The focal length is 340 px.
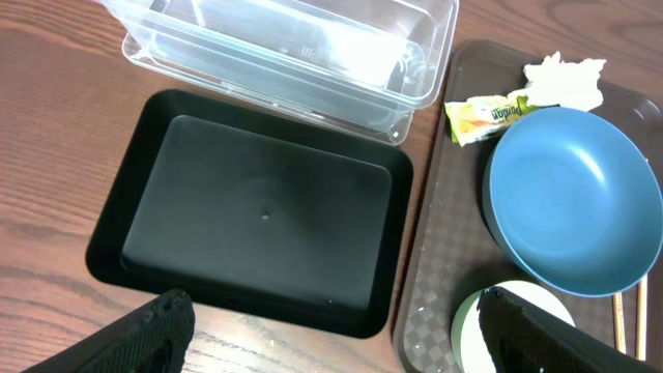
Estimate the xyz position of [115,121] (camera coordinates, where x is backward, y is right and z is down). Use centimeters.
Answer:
(-34.8, -22.9, -6.8)

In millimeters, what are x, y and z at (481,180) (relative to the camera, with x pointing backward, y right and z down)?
(-389, 170, -8)

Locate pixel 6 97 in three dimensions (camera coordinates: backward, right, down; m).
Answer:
(-0.339, -0.333, -0.091)

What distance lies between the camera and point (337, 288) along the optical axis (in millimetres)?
339

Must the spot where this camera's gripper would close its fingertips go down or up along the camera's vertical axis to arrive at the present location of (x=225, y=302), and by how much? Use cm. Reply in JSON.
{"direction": "down", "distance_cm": 7.6}

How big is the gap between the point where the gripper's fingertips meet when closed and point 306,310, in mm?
252

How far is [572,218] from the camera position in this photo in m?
0.390

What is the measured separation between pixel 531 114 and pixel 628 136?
185 mm

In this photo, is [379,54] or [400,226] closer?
[400,226]

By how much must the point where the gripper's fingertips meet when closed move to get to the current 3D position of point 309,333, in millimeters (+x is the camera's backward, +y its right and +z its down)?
(-232, -24, 108)

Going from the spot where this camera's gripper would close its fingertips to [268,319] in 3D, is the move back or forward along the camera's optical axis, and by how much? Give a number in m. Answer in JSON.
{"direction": "forward", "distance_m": 0.211}

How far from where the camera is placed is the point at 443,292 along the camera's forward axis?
35.3 cm

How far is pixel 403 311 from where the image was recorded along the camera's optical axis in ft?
1.119

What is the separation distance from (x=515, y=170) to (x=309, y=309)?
0.281 metres

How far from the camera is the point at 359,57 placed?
398 mm

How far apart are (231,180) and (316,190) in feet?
0.291

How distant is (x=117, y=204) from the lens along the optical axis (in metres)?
0.305

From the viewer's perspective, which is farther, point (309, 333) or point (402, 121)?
point (402, 121)

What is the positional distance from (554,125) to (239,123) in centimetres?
35.4

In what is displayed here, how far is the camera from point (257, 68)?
1.034 ft

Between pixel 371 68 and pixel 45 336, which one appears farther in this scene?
pixel 371 68

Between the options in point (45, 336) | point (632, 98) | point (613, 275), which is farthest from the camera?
point (632, 98)

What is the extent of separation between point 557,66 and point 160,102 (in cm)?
45.6

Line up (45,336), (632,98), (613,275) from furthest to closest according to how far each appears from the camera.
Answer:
(632,98), (613,275), (45,336)

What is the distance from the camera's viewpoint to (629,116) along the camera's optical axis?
1.444 ft

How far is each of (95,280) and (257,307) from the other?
6.02 inches

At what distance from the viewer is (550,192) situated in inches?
15.55
